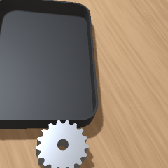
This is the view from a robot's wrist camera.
Q1. What's the distance between the tray at 38,66 and the surface at 72,42? (Unit: cm)
A1. Straight line: 6.4 centimeters.

Q2. What is the distance between the camera and the gear at 64,140? (Unit: cm)
A2. I'd estimate 26.0 centimeters.

Q3. Can you estimate how far the surface at 97,159 is from the surface at 84,101? (Unit: cm)
A3. The distance is about 7.0 centimeters.

Q4. Can you tell how far the tray at 38,66 is from the camera? (Unit: cm)
A4. Looks like 32.3 centimeters.

Q5. How long would a straight line from the surface at 52,65 to the gear at 64,140 be? (Unit: cm)
A5. 10.8 centimeters

Q6. Camera distance of the surface at 152,64? (Unit: cm)
A6. 35.8 centimeters, roughly.

Q7. Which one is more distant from the lens: the surface at 97,159 or the surface at 124,70?
A7. The more distant is the surface at 124,70.

